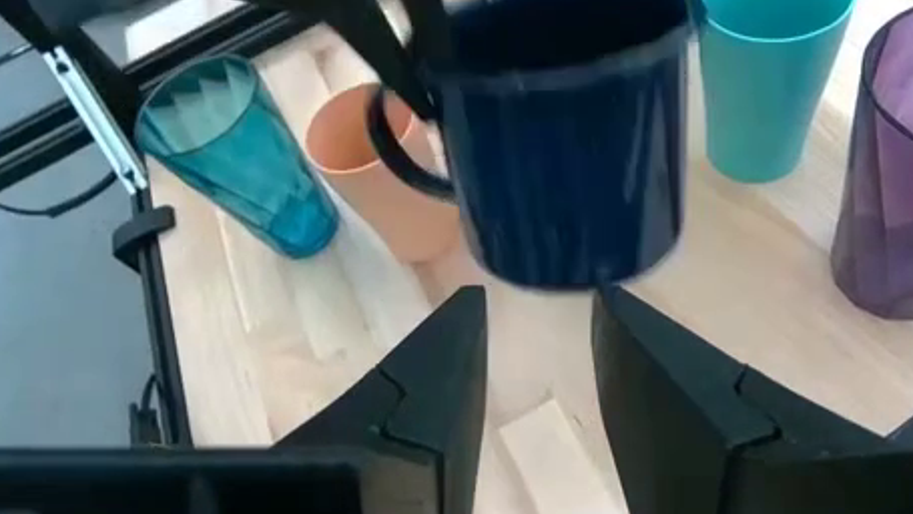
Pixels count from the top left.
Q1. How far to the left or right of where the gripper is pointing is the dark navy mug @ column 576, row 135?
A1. 17 mm to the right.

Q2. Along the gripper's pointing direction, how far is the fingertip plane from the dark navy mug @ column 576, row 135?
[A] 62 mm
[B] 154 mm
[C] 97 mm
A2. [C]

